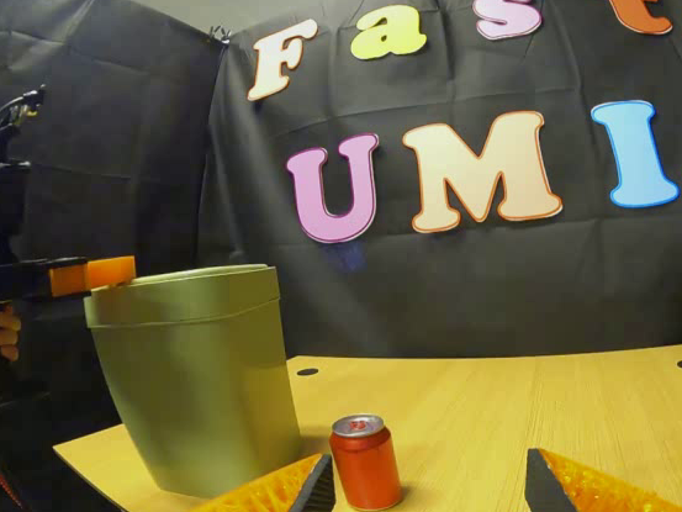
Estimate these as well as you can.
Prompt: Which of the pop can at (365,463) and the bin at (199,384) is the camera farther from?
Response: bin

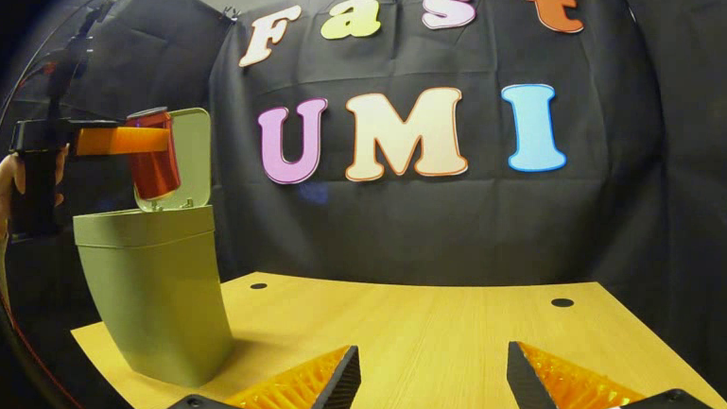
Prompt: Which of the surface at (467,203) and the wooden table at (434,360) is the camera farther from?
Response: surface at (467,203)

